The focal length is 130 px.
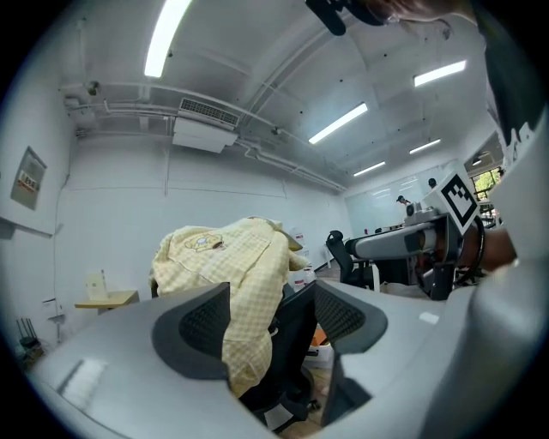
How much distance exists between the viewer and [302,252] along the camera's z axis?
279.4cm

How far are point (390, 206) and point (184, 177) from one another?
655.0 centimetres

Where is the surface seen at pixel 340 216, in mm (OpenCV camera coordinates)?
(2905, -82, 5419)

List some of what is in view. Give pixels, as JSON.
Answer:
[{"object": "garment", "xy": [232, 267]}]

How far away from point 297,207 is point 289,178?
35.15 inches

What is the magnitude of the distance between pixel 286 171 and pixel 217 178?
212.6 cm

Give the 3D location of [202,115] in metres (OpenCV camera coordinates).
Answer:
(-0.991, -1.428, 1.383)

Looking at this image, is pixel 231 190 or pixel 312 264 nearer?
pixel 231 190

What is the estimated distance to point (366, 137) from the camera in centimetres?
330.3

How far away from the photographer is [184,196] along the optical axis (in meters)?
1.79

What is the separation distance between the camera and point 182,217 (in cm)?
171.7

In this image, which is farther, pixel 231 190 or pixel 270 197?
pixel 270 197

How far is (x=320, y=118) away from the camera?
254.3 cm

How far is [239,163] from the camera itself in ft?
8.73

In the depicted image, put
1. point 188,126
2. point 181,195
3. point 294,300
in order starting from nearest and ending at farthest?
point 294,300
point 188,126
point 181,195

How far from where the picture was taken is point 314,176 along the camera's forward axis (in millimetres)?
3774

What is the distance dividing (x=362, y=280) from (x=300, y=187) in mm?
3140

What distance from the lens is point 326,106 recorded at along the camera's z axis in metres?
2.21
